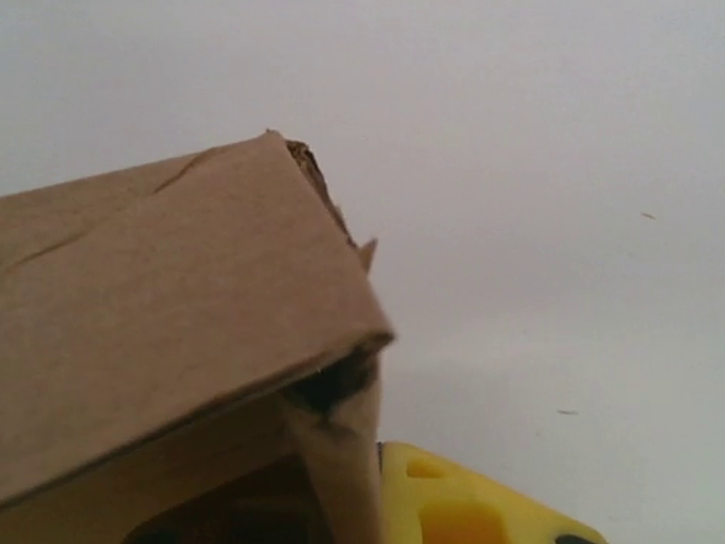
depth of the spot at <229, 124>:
234 millimeters
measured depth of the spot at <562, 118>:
264 millimeters
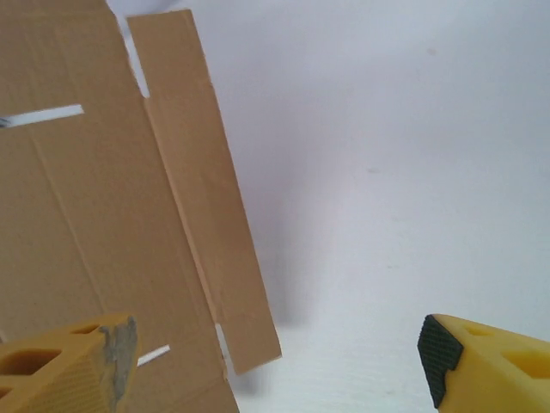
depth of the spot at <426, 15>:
257 millimeters
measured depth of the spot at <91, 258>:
164 millimeters
